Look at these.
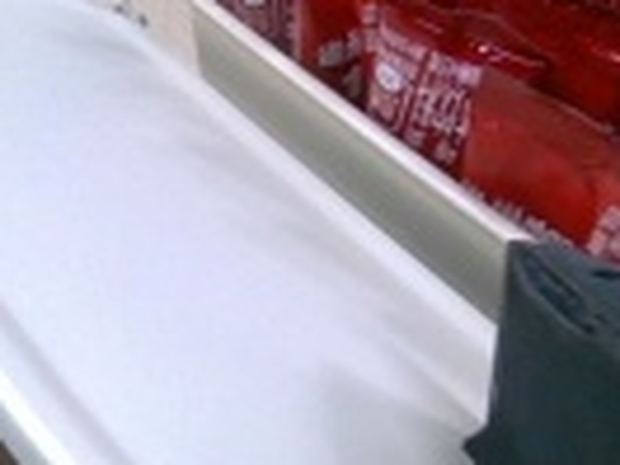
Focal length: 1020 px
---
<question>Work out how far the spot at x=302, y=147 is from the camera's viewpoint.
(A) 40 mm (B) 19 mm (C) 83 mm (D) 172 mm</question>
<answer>D</answer>
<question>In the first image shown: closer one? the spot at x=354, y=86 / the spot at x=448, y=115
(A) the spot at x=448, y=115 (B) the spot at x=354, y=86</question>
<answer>A</answer>
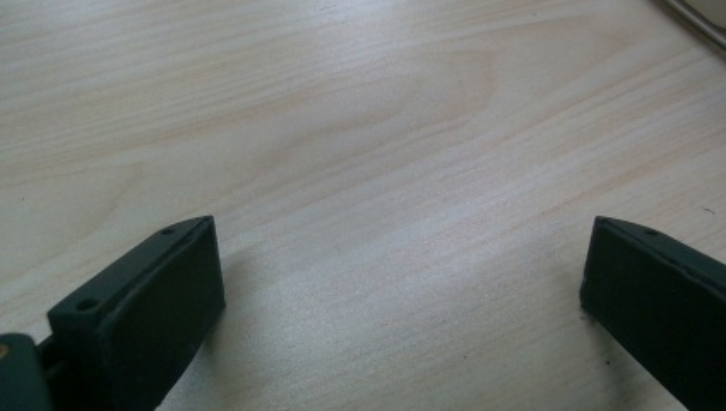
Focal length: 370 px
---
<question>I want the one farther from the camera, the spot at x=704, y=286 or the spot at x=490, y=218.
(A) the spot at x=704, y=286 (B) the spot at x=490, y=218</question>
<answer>B</answer>
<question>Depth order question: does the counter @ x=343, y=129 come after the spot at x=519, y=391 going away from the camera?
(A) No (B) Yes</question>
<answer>B</answer>
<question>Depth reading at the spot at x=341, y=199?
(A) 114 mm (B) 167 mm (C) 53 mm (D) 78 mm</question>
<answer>A</answer>
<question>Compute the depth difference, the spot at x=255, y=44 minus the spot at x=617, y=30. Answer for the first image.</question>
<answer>24 mm</answer>
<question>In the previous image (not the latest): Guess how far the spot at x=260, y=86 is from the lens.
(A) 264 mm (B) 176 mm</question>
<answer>B</answer>
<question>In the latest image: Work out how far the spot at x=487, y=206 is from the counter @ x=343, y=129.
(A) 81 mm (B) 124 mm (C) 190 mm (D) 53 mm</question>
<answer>D</answer>
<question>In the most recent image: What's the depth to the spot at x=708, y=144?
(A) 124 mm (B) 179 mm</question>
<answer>A</answer>
